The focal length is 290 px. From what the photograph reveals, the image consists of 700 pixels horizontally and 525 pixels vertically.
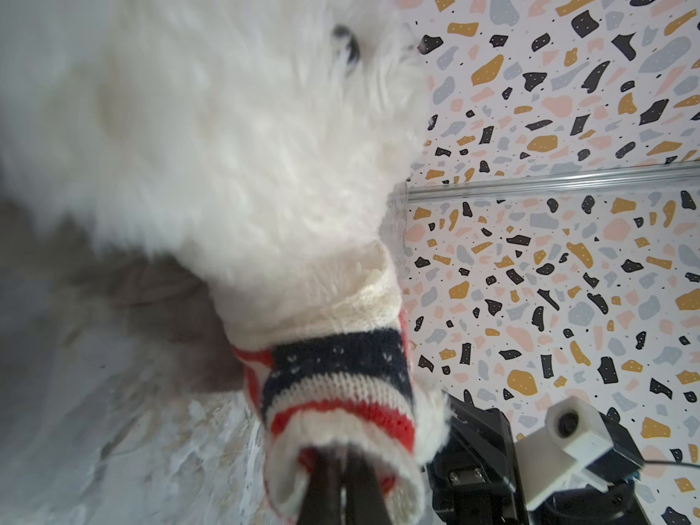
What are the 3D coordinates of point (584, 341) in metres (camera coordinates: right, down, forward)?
(0.567, 0.180, 0.723)

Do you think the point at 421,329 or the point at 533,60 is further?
the point at 421,329

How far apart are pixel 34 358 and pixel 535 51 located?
0.732 meters

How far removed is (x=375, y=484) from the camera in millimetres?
67

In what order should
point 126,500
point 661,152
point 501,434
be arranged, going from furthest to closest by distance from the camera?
point 661,152
point 501,434
point 126,500

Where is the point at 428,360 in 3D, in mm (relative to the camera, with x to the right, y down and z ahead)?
(207, 247, 782)

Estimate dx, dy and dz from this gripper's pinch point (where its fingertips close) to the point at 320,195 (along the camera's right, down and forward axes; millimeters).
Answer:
(-5, -72, -8)

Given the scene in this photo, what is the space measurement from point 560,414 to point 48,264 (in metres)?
0.316

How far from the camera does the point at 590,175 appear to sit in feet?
2.593

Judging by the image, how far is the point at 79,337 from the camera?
9.8 cm

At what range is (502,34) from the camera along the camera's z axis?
1.743 feet

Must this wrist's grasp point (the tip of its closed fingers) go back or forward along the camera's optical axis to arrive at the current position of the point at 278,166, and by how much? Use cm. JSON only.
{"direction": "back", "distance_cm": 2.1}

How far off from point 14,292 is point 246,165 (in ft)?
0.268

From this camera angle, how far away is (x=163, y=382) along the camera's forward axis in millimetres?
127

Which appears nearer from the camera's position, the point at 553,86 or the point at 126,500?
the point at 126,500

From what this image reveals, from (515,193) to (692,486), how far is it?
69.6 cm

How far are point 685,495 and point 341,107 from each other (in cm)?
98.5

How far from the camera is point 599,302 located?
0.741m

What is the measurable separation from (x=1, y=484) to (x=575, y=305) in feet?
3.100

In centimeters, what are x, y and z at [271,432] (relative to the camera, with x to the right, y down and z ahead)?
(-2.3, 4.6, 8.2)

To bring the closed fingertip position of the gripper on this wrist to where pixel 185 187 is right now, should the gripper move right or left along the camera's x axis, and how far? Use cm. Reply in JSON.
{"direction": "left", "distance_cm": 3.0}

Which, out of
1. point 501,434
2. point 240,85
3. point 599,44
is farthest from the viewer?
point 599,44

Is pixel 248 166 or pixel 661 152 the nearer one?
pixel 248 166

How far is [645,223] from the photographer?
76.3cm

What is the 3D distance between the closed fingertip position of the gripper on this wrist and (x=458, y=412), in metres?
0.197

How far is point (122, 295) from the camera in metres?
0.112

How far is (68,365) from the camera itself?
0.095 metres
